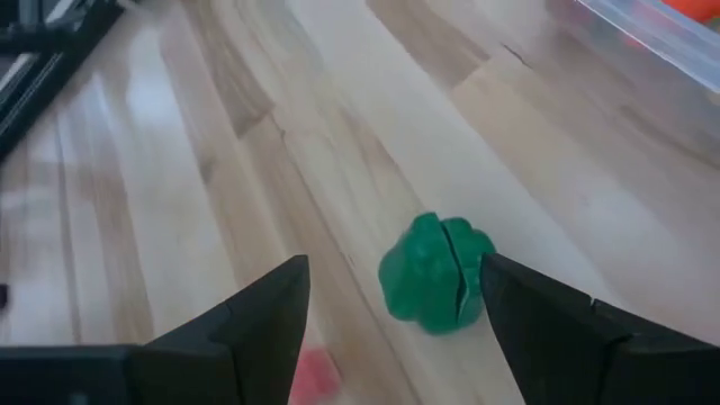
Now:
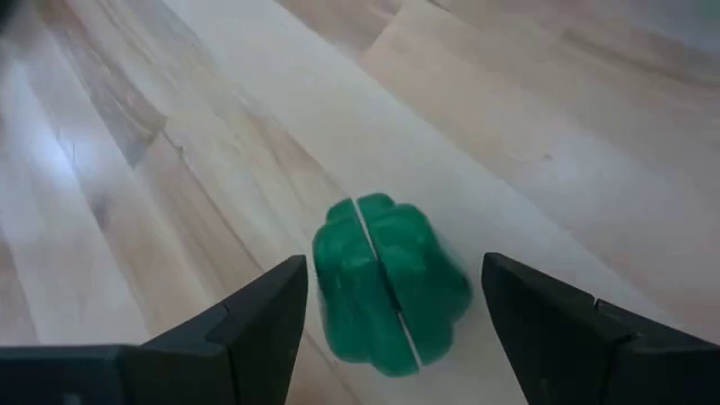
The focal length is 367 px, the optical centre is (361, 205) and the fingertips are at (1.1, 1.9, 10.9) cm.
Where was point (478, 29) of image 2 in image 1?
[552, 89]
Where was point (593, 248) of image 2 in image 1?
[615, 283]
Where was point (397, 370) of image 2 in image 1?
[435, 332]
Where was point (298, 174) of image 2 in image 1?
[380, 173]
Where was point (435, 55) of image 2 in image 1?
[513, 102]
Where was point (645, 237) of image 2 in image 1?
[655, 283]
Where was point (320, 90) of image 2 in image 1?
[411, 110]
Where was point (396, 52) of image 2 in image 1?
[482, 93]
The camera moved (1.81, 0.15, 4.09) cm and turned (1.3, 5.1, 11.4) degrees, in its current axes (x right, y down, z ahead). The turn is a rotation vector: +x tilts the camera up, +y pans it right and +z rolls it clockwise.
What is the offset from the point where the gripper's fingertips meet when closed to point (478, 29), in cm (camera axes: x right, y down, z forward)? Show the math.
Same point in image 1: (552, 89)
Lens distortion: small
Corrected for the turn = (552, 89) rotated by (-1.3, -5.1, -11.4) degrees = (487, 72)
Shift in y = 72 - 29 = 43 px
Pixels from centre = 72 - 205 = -133 px
Depth = (focal length · move down - pixels from centre · move ahead) / shift = (367 · 0.15 - (-133) · 4.09) / 43 = (55.05 - (-543.97)) / 43 = 599.02 / 43 = 13.9 cm
Right of the camera = (x - centre x) · depth / focal length = (478 - 361) · 13.9 / 367 = 4.4 cm
Down from the camera = (y - centre y) · depth / focal length = (29 - 205) · 13.9 / 367 = -6.7 cm
Offset = (right, down, depth) - fingertips = (4.4, -6.7, 13.9) - (1.1, 1.9, 10.9) = (3.3, -8.6, 3.0) cm
Would closing now pinch that exact spot? no
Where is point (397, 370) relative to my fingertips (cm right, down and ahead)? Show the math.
Same point in image 1: (435, 332)
Lens distortion: small
Corrected for the turn = (435, 332) rotated by (-1.3, -5.1, -11.4) degrees = (426, 325)
Shift in y = 325 - 370 = -45 px
Pixels from centre = 325 - 205 = 120 px
Depth = (focal length · move down - pixels from centre · move ahead) / shift = (367 · 0.15 - 120 · 4.09) / (-45) = (55.05 - 490.8) / (-45) = -435.75 / (-45) = 9.7 cm
Right of the camera = (x - centre x) · depth / focal length = (397 - 361) · 9.7 / 367 = 1.0 cm
Down from the camera = (y - centre y) · depth / focal length = (370 - 205) · 9.7 / 367 = 4.4 cm
Offset = (right, down, depth) - fingertips = (1.0, 4.4, 9.7) - (1.1, 1.9, 10.9) = (-0.1, 2.5, -1.2) cm
Would closing now pinch that exact spot? no
